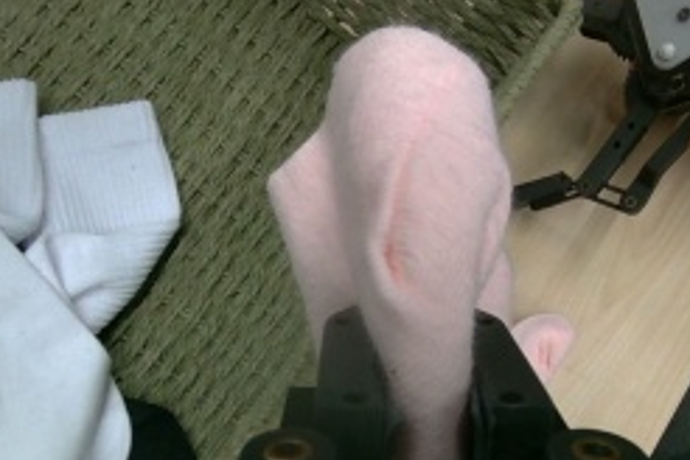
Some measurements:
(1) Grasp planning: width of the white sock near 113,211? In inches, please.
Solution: 2.2 in
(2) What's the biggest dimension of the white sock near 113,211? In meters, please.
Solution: I'd say 0.100 m.
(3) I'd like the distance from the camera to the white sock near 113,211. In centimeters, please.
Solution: The white sock near 113,211 sits about 26.8 cm away.
